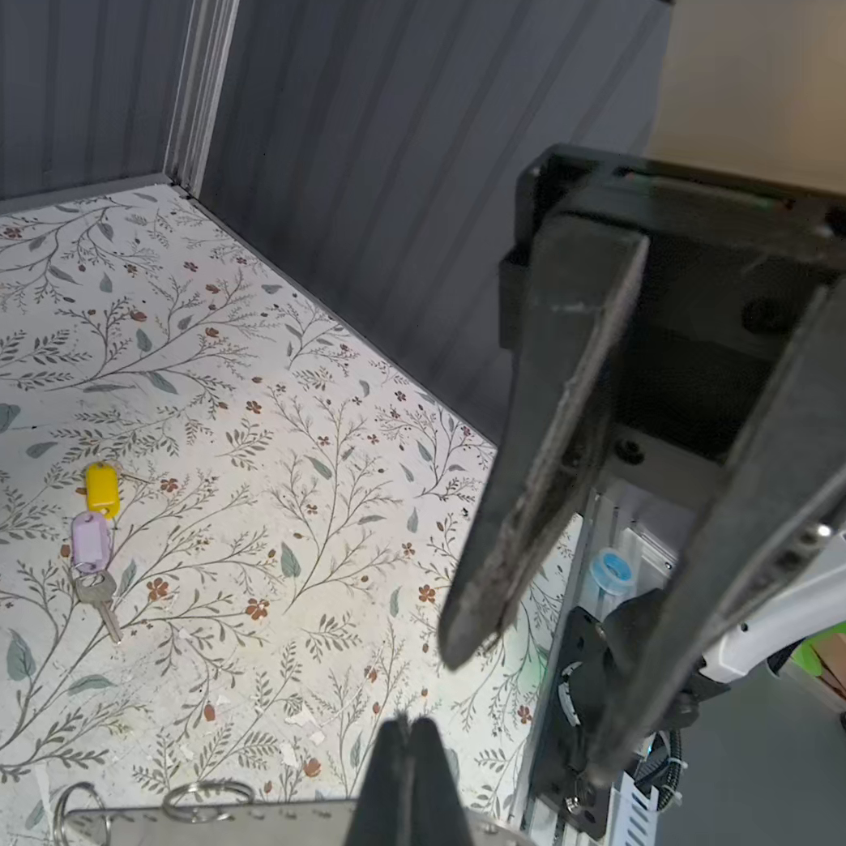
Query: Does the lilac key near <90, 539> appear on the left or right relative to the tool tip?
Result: left
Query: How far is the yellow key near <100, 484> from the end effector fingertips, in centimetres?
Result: 41 centimetres
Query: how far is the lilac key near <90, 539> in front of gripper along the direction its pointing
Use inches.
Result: 10 inches
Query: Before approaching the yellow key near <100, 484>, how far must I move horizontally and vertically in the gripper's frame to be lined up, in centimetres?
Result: 24 centimetres left; 14 centimetres down
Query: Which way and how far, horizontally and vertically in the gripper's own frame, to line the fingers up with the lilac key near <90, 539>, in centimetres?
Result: 23 centimetres left; 16 centimetres down
